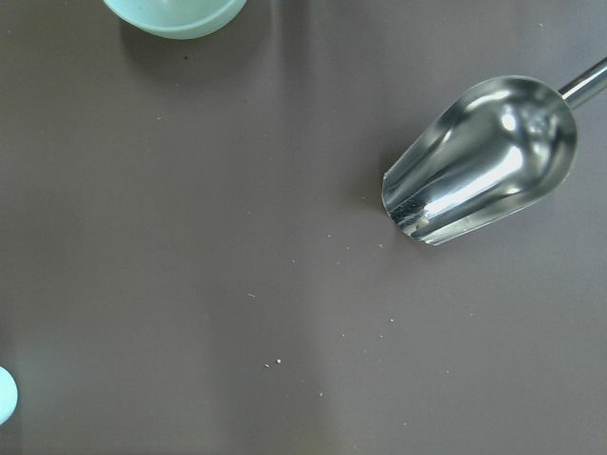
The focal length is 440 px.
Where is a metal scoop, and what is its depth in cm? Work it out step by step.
Location: (484, 161)
Edge pixels: (474, 86), (528, 206)
Size in pixels = sqrt((528 - 474)^2 + (206 - 86)^2) = 132 px
Actual size ≈ 9.8 cm
Depth = focal length * actual size / size in pixels = 440 * 9.8 / 132 = 32.7 cm
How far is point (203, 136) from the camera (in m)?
0.382
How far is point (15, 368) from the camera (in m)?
0.395
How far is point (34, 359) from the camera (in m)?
0.393
